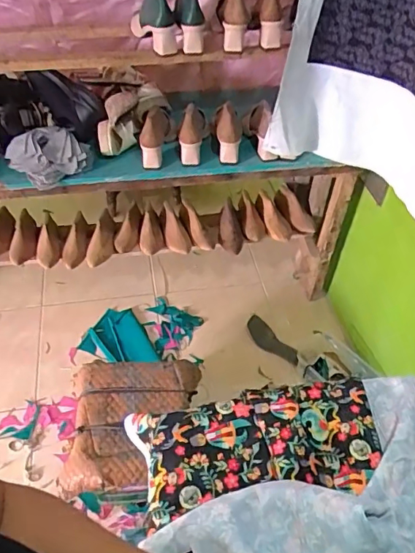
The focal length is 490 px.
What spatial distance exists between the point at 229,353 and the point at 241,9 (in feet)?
3.299

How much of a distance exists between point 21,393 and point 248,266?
3.088 feet

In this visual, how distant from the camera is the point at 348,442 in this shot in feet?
2.148

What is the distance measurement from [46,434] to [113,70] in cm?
102.4

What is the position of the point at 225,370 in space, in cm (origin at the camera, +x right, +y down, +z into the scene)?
(5.8, 30.5, 159.9)

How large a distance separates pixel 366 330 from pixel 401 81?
75.8 cm

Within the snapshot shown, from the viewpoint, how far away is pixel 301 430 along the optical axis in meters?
0.645

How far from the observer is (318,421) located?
68.6 cm

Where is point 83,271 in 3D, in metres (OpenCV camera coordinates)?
(-0.477, -0.018, 1.890)

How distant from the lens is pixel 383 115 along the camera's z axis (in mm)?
1316

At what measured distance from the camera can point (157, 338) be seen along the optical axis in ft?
5.475

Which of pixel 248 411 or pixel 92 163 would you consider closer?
pixel 248 411

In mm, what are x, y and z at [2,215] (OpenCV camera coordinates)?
(-703, -209, 1682)

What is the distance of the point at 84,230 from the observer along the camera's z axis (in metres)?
1.652

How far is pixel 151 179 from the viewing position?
127.6cm

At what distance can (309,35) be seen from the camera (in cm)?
119.4

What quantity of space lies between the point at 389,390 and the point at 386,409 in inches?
1.14

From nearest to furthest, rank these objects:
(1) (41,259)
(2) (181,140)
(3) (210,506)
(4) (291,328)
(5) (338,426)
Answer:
(3) (210,506) → (5) (338,426) → (2) (181,140) → (1) (41,259) → (4) (291,328)

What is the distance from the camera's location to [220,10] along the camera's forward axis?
4.080 feet

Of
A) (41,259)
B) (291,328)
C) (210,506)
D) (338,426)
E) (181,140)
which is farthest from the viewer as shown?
(291,328)

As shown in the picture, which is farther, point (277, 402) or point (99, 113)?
point (99, 113)

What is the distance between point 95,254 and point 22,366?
438 mm

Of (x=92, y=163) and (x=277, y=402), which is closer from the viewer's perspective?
(x=277, y=402)
